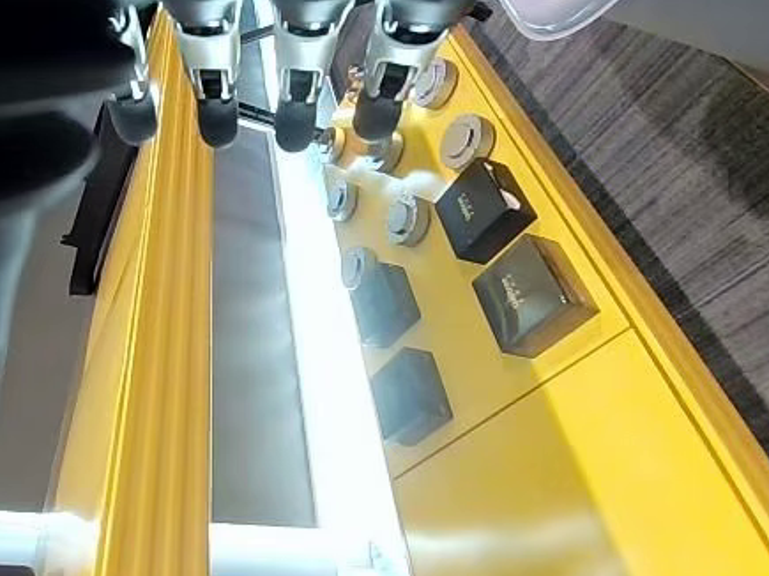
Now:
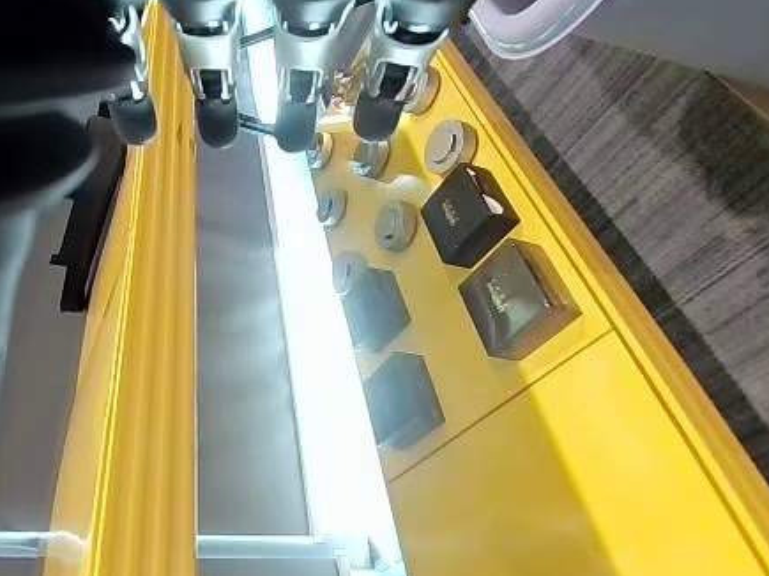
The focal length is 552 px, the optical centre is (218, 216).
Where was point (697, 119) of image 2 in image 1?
[720, 119]
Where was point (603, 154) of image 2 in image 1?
[622, 154]
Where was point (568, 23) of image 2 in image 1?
[601, 5]
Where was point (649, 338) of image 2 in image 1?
[668, 337]
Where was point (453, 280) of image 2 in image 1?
[466, 275]
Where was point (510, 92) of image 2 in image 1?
[527, 90]
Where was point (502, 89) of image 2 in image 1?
[520, 86]
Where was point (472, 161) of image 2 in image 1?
[490, 156]
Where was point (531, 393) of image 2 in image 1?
[543, 391]
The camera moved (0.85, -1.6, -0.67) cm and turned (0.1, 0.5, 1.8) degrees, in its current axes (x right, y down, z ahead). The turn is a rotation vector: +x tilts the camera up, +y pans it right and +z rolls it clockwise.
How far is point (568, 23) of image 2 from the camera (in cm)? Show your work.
In image 1: (601, 5)
Lens distortion: small
Corrected for the turn = (601, 5) rotated by (-0.1, -0.5, -1.8) degrees = (587, -4)
Disparity in y = -4 − 23 = -27 px
Pixels from centre = -4 − 216 = -220 px
Depth = (focal length × move down − pixels from centre × move ahead) / disparity = (552 × (-1.6) − (-220) × (-0.67)) / (-27) = (-883.2 − 147.4) / (-27) = -1030.6 / (-27) = 38.2 cm
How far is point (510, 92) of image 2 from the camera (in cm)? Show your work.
In image 1: (527, 90)
Lens distortion: small
Corrected for the turn = (527, 90) rotated by (-0.1, -0.5, -1.8) degrees = (517, 82)
Disparity in y = 82 − 92 = -10 px
Pixels from centre = 82 − 216 = -134 px
Depth = (focal length × move down − pixels from centre × move ahead) / disparity = (552 × (-1.6) − (-134) × (-0.67)) / (-10) = (-883.2 − 89.78) / (-10) = -972.98 / (-10) = 97.3 cm
